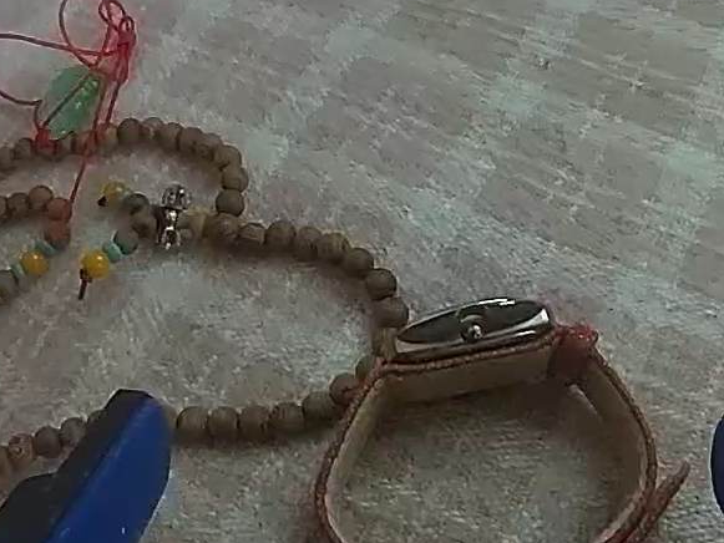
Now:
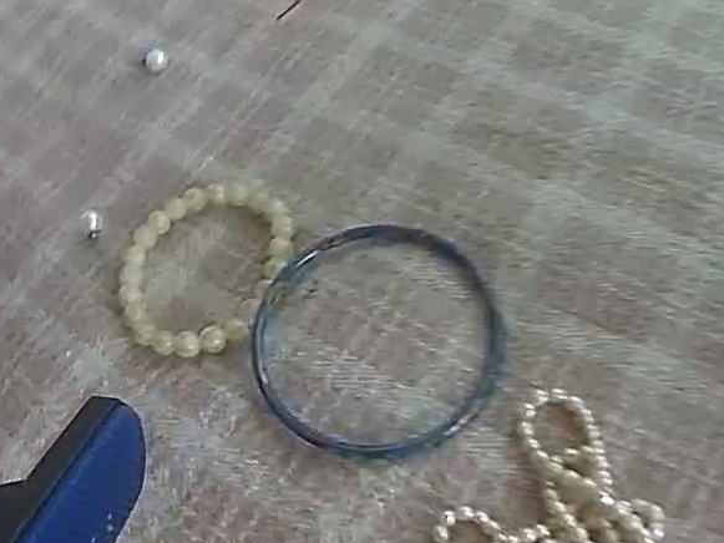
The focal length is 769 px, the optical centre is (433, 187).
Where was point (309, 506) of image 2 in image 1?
out of view
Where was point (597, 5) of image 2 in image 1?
[555, 200]
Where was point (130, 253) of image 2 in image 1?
out of view
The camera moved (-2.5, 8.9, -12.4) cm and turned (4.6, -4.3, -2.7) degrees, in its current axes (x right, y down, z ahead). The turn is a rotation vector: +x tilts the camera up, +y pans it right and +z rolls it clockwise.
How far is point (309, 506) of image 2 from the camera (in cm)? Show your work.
Match in image 1: out of view, so can't triangulate
Estimated depth ≈ 18.0 cm
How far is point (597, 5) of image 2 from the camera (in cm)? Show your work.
Match in image 1: (555, 200)
Lens distortion: small
Without the rotation = (555, 200) rotated by (-4.6, 4.3, 2.7) degrees = (614, 270)
Disparity in y = 270 - 5 = 265 px
Pixels from centre = 270 - 187 = 83 px
Depth = (focal length · move down - pixels from centre · move ahead) / disparity = (769 · 8.9 - 83 · (-12.4)) / 265 = (6844.1 - (-1029.2)) / 265 = 7873.3 / 265 = 29.7 cm
